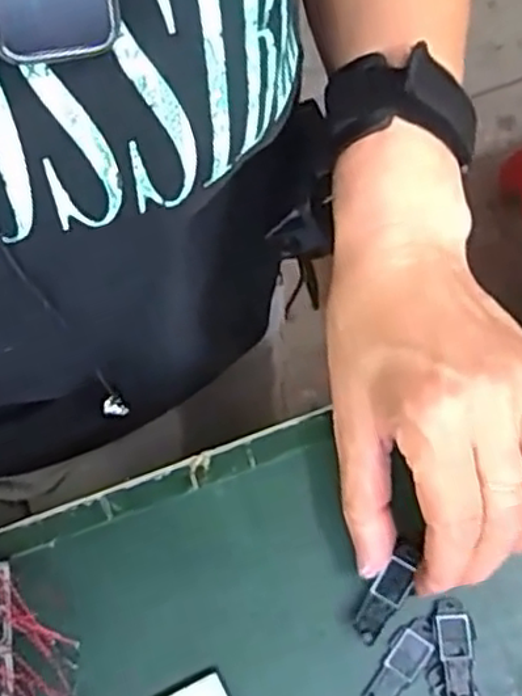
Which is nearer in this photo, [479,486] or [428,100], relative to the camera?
[479,486]

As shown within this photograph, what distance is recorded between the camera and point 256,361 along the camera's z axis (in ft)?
1.61

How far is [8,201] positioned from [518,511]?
19.7cm

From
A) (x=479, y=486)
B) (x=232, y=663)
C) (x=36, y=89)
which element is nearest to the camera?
(x=36, y=89)

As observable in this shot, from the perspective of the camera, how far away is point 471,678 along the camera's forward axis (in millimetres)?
302

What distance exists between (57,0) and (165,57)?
3.1cm

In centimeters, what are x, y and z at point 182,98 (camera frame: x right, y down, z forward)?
(-1.9, -5.9, 19.7)

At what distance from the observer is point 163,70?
190 mm

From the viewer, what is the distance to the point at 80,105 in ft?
0.62

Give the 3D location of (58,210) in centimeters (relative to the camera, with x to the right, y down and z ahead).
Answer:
(-5.1, -3.5, 20.5)

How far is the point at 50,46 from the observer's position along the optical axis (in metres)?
0.17

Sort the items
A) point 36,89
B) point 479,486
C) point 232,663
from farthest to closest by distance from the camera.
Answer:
point 232,663 → point 479,486 → point 36,89

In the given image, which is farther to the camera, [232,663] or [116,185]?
[232,663]

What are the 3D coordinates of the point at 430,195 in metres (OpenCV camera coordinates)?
(0.067, -0.059, 0.321)

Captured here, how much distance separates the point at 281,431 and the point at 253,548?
0.164 ft

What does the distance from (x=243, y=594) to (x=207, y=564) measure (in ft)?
0.06

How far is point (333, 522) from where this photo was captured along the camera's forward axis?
0.32m

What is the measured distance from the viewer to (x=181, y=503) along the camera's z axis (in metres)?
0.33

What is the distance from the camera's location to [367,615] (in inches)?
11.95

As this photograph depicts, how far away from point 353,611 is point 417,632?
0.03 meters

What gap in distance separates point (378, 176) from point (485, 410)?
0.344ft

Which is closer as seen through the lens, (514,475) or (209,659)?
(514,475)

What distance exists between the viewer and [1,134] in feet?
0.62
